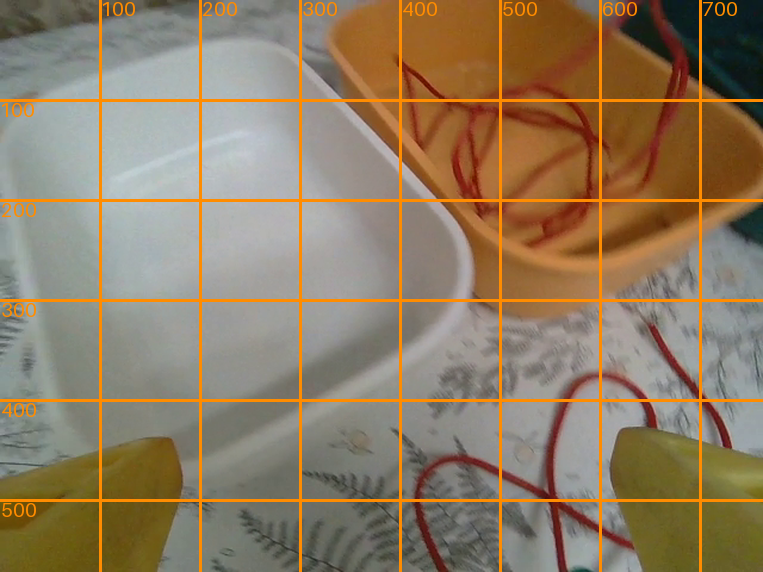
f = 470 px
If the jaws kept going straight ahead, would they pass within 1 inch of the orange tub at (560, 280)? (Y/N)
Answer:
N
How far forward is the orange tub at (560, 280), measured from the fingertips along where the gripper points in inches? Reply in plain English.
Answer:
In the gripper's forward direction, the gap from the tips to the orange tub at (560, 280) measures 4.0 inches.
